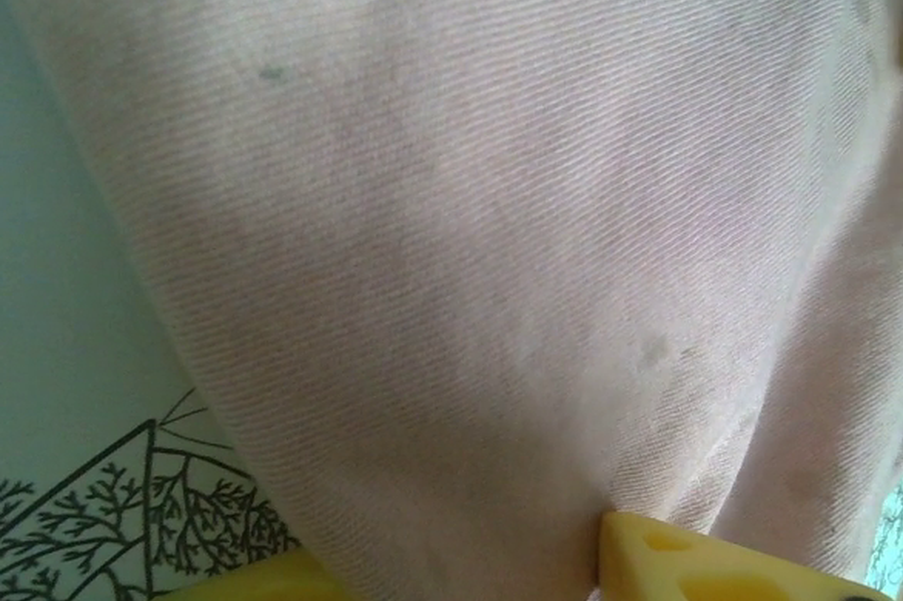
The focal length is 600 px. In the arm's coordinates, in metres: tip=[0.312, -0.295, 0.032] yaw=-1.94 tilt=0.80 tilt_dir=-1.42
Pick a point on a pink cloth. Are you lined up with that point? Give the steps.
Pink cloth: pixel (509, 336)
Where the gripper would land if lowered straight down: (508, 540)
Error right in the image ~ 0.002 m
Error up in the image ~ 0.032 m
Image right, in the arm's axes = (cos(yaw), sin(yaw)) = (cos(-1.94), sin(-1.94)) = (-0.361, -0.933)
Image up, in the arm's axes = (-sin(yaw), cos(yaw)) = (0.933, -0.361)
Move = error right * image right + error up * image up = 0.002 * (-0.361, -0.933) + 0.032 * (0.933, -0.361) = (0.029, -0.013) m
New position = tip + move = (0.312, -0.295) + (0.029, -0.013) = (0.341, -0.308) m
Length of the move = sqrt(0.029**2 + (-0.013)**2) = 0.032 m
Lined up (within 0.02 m)? 0.032 >= 0.02, so no
